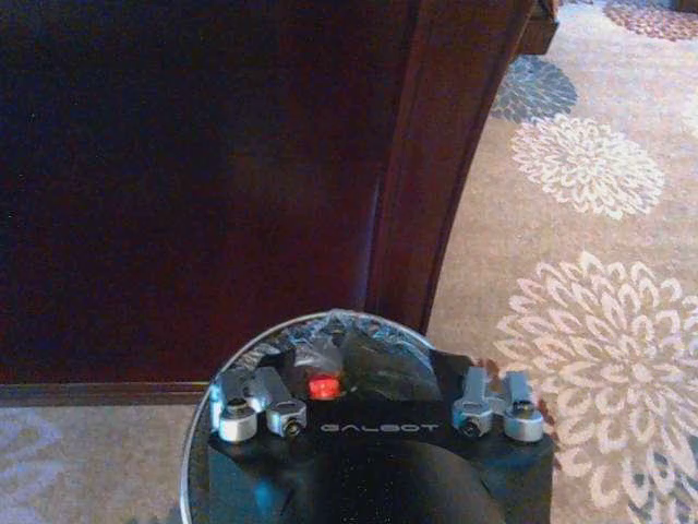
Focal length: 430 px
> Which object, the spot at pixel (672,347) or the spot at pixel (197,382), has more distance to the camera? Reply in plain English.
That's the spot at pixel (672,347).
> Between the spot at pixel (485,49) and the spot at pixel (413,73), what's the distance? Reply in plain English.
Looks like 48 millimeters.
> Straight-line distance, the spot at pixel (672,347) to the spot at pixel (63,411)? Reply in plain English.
approx 925 millimeters
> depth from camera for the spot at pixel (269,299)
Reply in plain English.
The depth is 602 millimeters.
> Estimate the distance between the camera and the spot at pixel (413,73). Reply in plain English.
Somewhere near 289 millimeters.
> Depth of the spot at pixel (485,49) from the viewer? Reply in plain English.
I'd say 277 millimeters.
